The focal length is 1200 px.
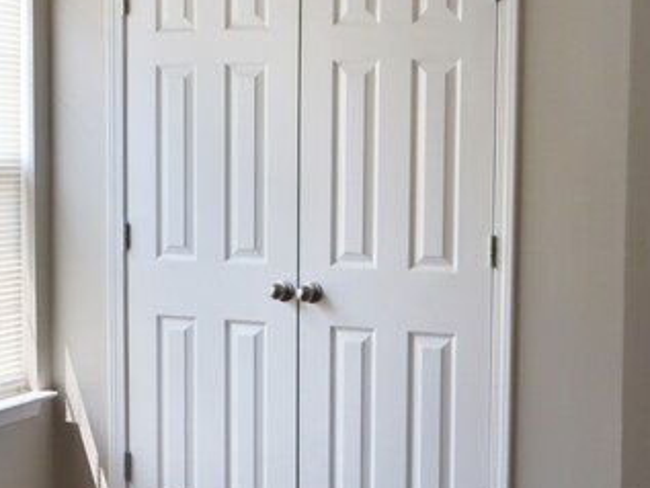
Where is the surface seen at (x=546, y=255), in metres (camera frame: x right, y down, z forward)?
(0.61, 0.03, 3.28)

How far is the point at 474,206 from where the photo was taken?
11.0 ft

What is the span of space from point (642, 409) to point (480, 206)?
2.57 feet

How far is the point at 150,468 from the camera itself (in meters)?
3.85

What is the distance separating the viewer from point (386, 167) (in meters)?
3.44

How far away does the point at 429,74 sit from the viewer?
11.1ft

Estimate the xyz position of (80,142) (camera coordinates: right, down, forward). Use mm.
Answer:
(-783, -326, 3873)

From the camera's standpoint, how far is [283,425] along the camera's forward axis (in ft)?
11.9

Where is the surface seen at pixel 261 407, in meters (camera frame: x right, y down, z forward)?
(-0.19, 0.50, 3.66)

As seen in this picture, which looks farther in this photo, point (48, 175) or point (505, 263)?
point (48, 175)

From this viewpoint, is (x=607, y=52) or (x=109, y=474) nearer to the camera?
(x=607, y=52)

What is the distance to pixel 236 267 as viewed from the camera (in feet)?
12.0

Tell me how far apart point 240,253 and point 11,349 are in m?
0.80

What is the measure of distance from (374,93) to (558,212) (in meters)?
0.64

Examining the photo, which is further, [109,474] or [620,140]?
[109,474]

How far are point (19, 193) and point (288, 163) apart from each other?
89cm

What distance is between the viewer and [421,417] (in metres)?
3.45

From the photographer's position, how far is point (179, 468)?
12.5ft

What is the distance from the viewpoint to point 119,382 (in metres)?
3.87

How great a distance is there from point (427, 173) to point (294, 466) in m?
0.98

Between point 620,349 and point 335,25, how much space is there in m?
1.22
